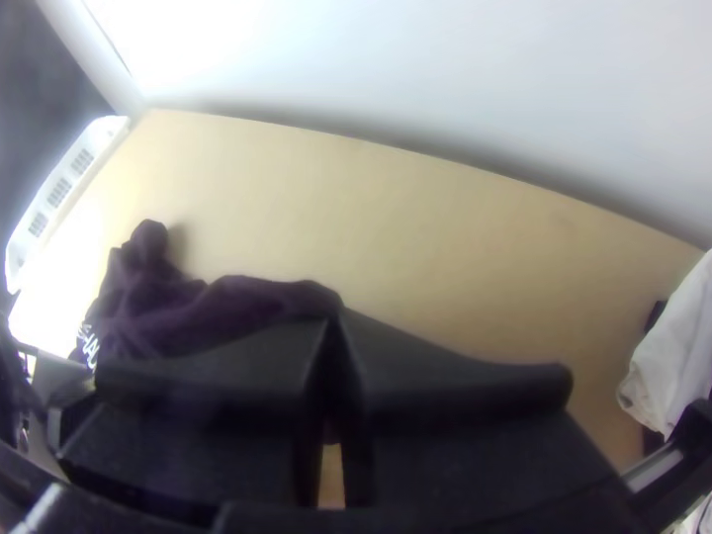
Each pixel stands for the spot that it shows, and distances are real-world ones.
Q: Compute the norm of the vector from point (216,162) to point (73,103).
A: 1.397 m
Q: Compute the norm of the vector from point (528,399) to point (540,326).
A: 0.304 m
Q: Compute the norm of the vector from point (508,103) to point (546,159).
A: 0.104 m
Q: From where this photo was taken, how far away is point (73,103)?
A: 1.067 m
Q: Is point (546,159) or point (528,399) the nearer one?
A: point (528,399)
